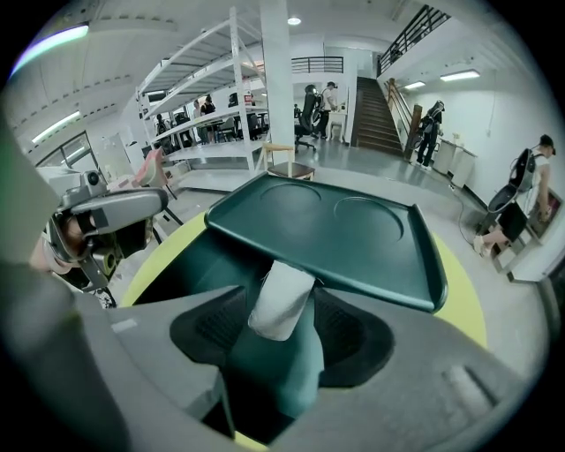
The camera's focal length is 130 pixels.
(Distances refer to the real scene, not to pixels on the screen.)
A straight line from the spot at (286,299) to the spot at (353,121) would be 3525 millimeters long.
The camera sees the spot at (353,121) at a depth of 2258 millimeters.
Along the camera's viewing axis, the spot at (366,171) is 1507 millimeters out.
